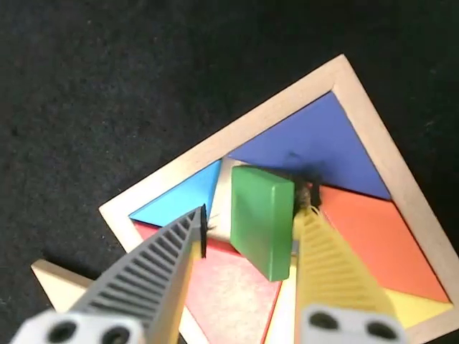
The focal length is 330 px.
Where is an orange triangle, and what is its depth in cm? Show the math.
Position in the image: (373, 236)
Edges: (343, 191), (430, 298)
Size in pixels = √((430 − 343)² + (298 − 191)²) = 138 px
True size ≈ 5.8 cm
Distance from the camera = focal length × true size ÷ size in pixels = 330 × 5.8 ÷ 138 = 13.9 cm
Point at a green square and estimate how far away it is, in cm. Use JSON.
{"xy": [261, 218], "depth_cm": 11.3}
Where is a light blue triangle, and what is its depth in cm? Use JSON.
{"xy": [179, 201], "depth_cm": 14.3}
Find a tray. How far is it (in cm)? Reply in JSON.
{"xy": [373, 137], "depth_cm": 12.6}
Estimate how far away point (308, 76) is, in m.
0.125
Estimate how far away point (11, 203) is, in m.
0.158
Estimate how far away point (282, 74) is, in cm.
13.0
